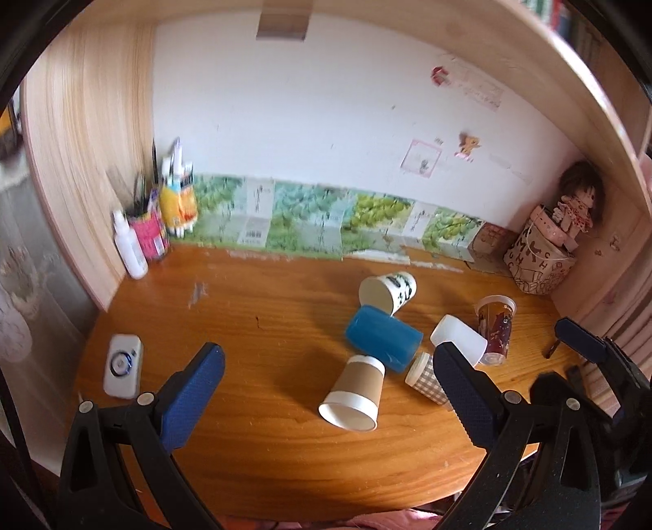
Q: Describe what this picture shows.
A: A wide-angle view of a wooden desk with several cups and a blue container lying on it, a doll and pen holders near the back, and dark robotic grippers reaching in from both sides.
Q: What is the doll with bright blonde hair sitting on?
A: The doll's hair is dark, not blonde; it sits on a patterned container.
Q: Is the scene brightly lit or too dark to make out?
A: Brightly lit
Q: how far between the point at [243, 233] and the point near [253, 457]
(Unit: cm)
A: Roughly 41 cm.
